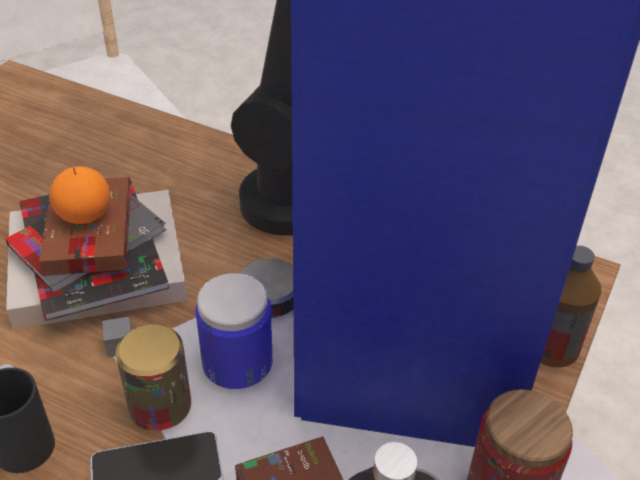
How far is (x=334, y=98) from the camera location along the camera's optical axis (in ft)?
2.23

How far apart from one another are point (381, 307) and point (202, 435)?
281 millimetres

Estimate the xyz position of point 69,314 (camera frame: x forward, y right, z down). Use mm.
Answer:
(1055, -314, 93)

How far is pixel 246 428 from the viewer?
98.1cm

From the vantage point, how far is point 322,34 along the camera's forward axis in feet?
2.11

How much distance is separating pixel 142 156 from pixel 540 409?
0.79m

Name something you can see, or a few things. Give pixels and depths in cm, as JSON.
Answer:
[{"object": "block", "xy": [115, 333], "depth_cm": 104.1}]

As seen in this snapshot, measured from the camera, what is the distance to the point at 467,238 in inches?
29.79

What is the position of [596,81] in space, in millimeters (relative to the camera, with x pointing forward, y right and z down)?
(631, 207, -119)

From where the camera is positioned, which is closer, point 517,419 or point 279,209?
point 517,419

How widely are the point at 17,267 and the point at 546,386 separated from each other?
69.9 centimetres

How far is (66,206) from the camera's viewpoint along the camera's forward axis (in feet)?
3.47

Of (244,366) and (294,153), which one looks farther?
(244,366)

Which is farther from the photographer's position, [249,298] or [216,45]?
[216,45]

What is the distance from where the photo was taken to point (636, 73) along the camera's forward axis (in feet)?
9.27

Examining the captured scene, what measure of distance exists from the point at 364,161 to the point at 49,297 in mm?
529

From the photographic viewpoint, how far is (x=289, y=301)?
3.593 feet

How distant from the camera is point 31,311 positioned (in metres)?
1.07
